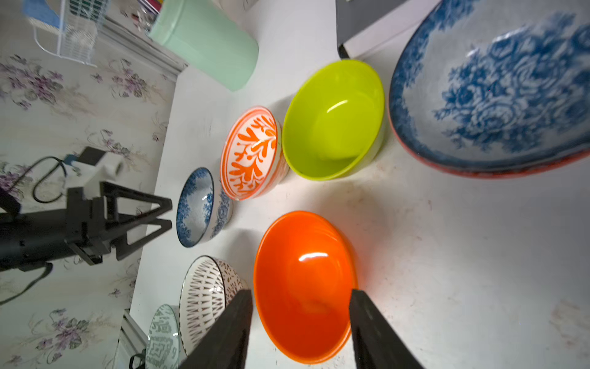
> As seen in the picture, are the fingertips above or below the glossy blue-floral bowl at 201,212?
In the picture, the fingertips are below the glossy blue-floral bowl at 201,212.
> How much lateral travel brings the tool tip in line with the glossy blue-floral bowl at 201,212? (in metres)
Should be 0.173m to the left.
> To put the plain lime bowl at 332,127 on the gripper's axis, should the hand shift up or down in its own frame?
In gripper coordinates, the vertical direction toward the plain lime bowl at 332,127 is up.
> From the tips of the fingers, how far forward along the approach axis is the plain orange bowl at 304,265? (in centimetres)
9.8cm or so.
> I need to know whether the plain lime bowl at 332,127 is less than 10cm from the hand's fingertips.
Nope
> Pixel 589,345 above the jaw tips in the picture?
Nope.
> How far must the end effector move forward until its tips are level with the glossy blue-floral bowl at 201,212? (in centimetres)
About 24.9cm, forward only.
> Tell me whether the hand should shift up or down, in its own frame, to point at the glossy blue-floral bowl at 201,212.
Move down.
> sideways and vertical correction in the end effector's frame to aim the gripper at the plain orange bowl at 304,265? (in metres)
Move the gripper 0.007m to the right and 0.084m down.
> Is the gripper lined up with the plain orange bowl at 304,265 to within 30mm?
Nope
